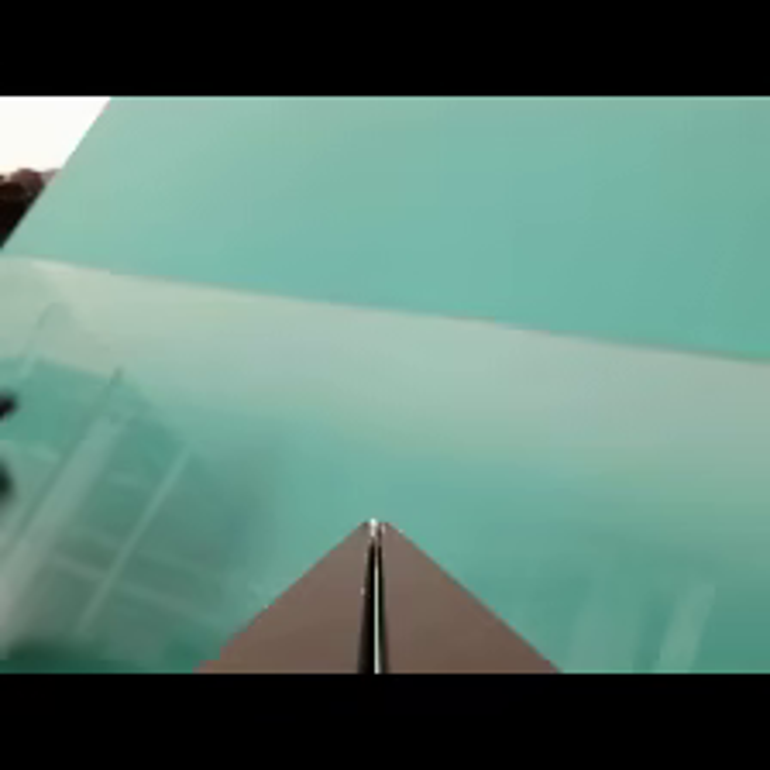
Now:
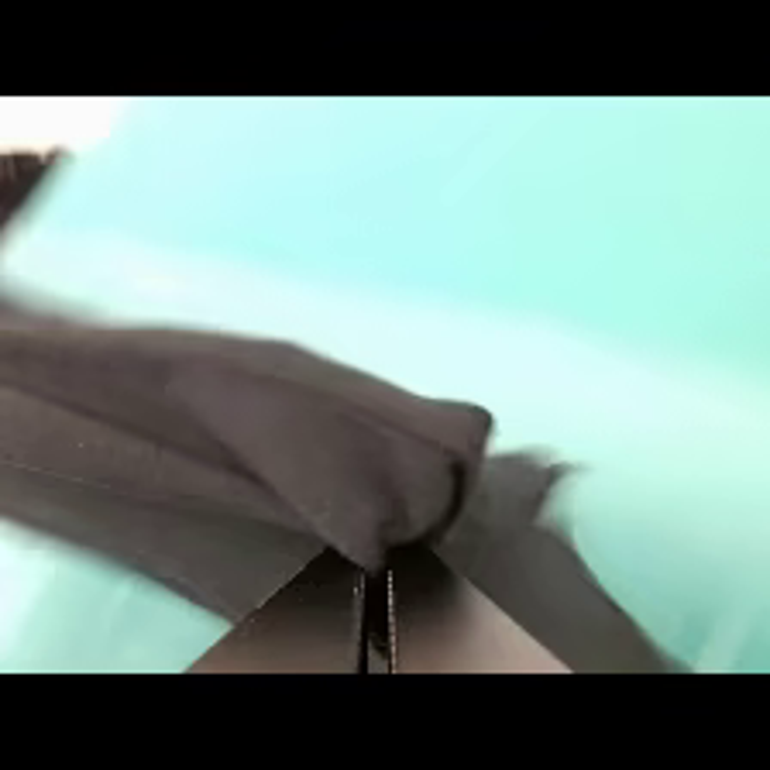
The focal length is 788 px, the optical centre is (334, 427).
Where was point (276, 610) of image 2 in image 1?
on the gripper
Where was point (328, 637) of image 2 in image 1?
on the gripper
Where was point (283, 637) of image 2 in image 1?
on the gripper
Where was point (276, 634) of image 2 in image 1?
on the gripper
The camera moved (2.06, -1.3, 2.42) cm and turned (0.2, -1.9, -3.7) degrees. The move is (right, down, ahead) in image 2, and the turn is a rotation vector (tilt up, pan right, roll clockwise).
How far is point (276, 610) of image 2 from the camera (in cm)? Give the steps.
In image 1: it moves with the camera, so can't triangulate
Depth ≈ 12.2 cm
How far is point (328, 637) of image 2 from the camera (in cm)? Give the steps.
In image 1: it moves with the camera, so can't triangulate
Depth ≈ 11.6 cm
